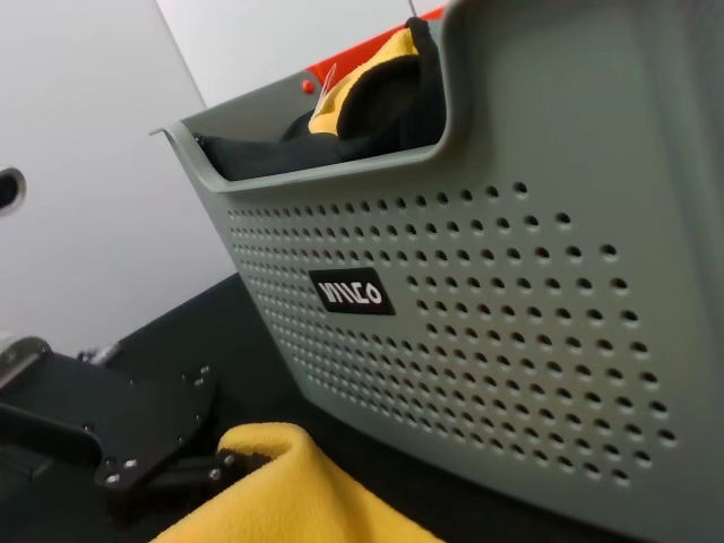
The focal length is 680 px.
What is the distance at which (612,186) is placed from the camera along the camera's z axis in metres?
0.170

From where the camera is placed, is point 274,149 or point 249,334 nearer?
point 274,149

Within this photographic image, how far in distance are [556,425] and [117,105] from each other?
2.249ft

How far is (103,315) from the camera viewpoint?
74.7 centimetres

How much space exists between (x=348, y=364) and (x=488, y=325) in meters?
0.117

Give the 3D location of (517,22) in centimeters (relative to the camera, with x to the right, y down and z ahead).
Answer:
(3.5, -5.9, 16.2)

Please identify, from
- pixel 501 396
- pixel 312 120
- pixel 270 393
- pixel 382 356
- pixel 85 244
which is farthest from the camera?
pixel 85 244

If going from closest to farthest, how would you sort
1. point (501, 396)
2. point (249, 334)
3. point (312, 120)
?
point (501, 396)
point (312, 120)
point (249, 334)

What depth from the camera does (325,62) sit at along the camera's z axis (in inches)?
18.69

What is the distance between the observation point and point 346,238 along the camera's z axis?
0.903 ft

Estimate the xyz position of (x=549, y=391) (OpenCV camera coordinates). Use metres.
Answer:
(0.059, 0.039, 0.228)

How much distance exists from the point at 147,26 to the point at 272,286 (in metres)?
0.569

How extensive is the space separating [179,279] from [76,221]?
0.433 feet

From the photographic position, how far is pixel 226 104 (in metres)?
0.426

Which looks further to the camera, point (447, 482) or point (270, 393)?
point (270, 393)

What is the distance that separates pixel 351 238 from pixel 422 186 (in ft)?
0.190

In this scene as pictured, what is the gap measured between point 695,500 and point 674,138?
11.4cm

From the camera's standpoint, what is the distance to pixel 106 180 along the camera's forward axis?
76.0 cm

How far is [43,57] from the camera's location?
722 mm

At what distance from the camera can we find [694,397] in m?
0.186

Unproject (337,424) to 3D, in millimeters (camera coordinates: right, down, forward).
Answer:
(-19, 90, 408)

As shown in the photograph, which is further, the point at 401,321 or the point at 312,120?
the point at 312,120

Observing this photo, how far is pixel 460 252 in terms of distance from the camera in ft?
0.747
